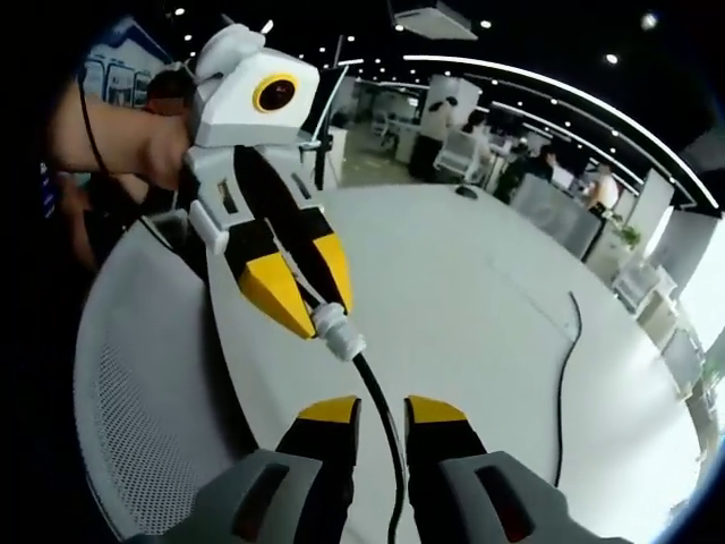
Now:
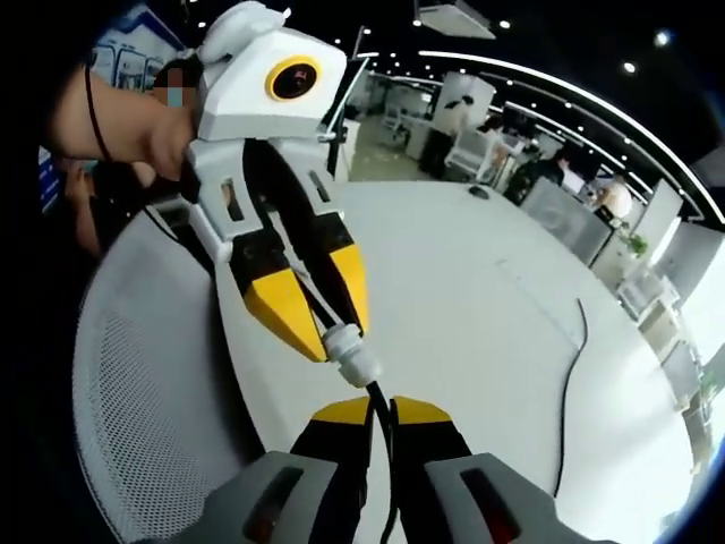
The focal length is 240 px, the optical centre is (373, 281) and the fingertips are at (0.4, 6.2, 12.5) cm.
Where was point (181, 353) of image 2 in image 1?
[177, 356]
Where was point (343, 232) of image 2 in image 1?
[324, 224]
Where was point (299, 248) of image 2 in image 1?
[285, 240]
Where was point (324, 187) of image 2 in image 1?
[305, 186]
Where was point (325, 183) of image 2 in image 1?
[306, 183]
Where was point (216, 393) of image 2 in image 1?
[211, 396]
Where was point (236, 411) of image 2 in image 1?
[229, 412]
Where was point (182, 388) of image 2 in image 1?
[178, 389]
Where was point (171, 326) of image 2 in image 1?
[167, 331]
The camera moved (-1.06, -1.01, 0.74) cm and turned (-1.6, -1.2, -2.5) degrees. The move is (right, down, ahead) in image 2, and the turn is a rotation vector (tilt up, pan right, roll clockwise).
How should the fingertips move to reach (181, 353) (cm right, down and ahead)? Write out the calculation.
Same point in image 1: (177, 356)
Lens distortion: noticeable, but triangulation still works here
With the camera's turn undone = (177, 356) rotated by (1.6, 1.2, 2.5) degrees = (184, 339)
Disparity in y = 339 - 353 = -14 px
Pixels from centre = 339 - 281 = 58 px
Depth = (focal length · move down - pixels from centre · move ahead) / disparity = (240 · (-1.01) - 58 · 0.74) / (-14) = (-242.4 - 42.92) / (-14) = -285.32 / (-14) = 20.4 cm
Right of the camera ≈ -22.4 cm
Down from the camera ≈ 8.3 cm
From the fingertips = (right, down, depth) - fingertips = (-22.4, 8.3, 20.4) - (0.4, 6.2, 12.5) = (-22.8, 2.1, 7.9) cm
Between the fingers? no
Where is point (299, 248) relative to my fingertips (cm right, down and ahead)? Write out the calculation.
Same point in image 1: (285, 240)
Lens distortion: too large to triangulate
Estimated depth ≈ 13.6 cm
Right of the camera ≈ -4.4 cm
Down from the camera ≈ -2.0 cm
From the fingertips = (right, down, depth) - fingertips = (-4.4, -2.0, 13.6) - (0.4, 6.2, 12.5) = (-4.8, -8.2, 1.1) cm
Between the fingers? no
